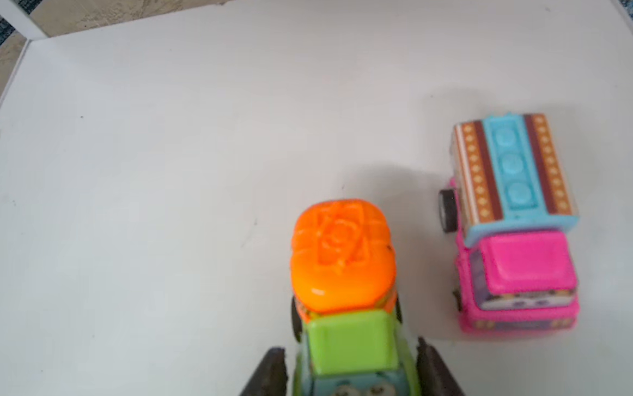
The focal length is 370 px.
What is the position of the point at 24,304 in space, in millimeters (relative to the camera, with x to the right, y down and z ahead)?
(-102, 34, 144)

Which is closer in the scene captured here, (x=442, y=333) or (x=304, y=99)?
(x=442, y=333)

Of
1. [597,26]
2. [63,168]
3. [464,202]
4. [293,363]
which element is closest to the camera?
[464,202]

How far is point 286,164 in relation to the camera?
143mm

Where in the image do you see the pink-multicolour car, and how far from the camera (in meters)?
(510, 231), 0.085 meters

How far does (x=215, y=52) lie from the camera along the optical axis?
6.99 inches

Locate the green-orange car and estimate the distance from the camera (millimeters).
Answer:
(352, 321), 83 millimeters

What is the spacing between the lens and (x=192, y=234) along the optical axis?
14.0cm

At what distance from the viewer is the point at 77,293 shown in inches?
5.54

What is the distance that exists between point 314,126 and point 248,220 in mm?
43

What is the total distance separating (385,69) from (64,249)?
0.14m

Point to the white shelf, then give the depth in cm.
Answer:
(145, 209), 14.9 cm

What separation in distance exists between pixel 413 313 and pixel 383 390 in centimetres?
3.6

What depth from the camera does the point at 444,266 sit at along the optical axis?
11.4cm

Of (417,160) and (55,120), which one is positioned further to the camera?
(55,120)

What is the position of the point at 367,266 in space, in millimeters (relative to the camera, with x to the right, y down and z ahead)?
(12, 14, 85)

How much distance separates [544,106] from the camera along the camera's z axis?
127mm

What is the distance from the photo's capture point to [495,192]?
87 mm

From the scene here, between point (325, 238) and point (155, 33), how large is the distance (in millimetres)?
162

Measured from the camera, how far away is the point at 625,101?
4.77 inches
